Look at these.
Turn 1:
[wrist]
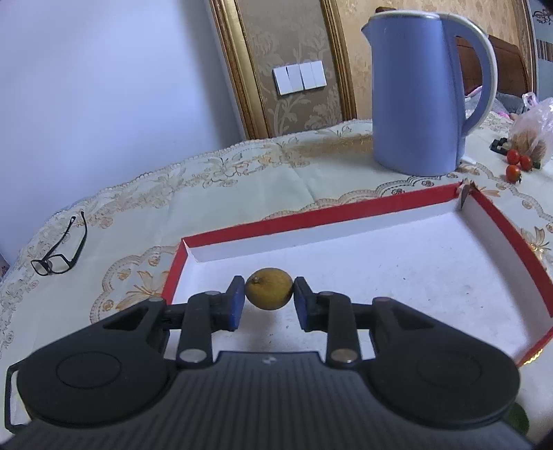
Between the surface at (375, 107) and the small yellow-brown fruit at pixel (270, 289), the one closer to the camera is the small yellow-brown fruit at pixel (270, 289).
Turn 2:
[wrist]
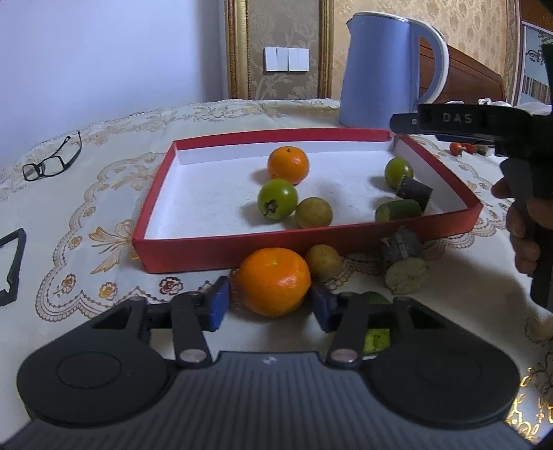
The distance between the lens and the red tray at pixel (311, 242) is 16.9 centimeters.
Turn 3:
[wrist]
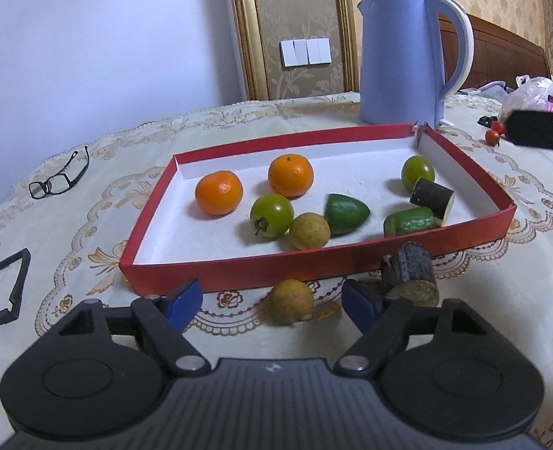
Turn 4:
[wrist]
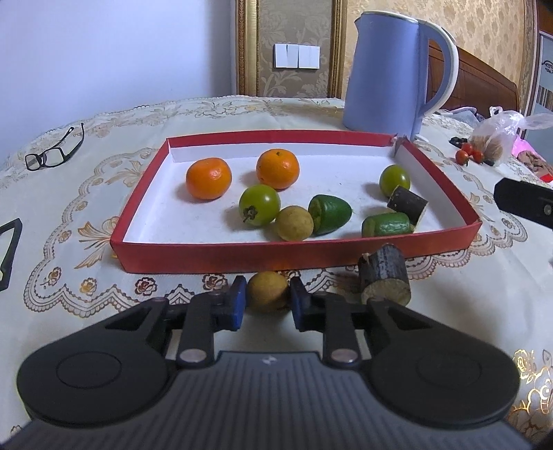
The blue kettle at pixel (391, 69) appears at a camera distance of 32.4 centimeters.
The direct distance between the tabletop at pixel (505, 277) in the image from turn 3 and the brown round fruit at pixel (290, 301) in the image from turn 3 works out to 16.5 centimeters.
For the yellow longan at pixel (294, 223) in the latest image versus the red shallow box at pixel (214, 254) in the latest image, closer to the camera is the red shallow box.
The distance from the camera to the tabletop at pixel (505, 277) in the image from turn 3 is 15.5 centimeters.
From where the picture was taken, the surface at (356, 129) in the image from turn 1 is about 49.9 centimeters away.
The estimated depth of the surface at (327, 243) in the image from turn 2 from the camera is 17.2 centimeters.
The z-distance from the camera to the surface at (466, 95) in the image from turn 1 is 84.1 centimeters.
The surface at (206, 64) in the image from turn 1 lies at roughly 69.7 centimeters from the camera.
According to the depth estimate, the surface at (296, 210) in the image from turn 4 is 19.4 centimeters from the camera.
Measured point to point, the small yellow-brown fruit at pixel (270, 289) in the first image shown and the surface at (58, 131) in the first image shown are 91.6 centimeters apart.
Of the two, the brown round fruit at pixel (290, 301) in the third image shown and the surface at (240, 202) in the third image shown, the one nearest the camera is the brown round fruit at pixel (290, 301) in the third image shown.
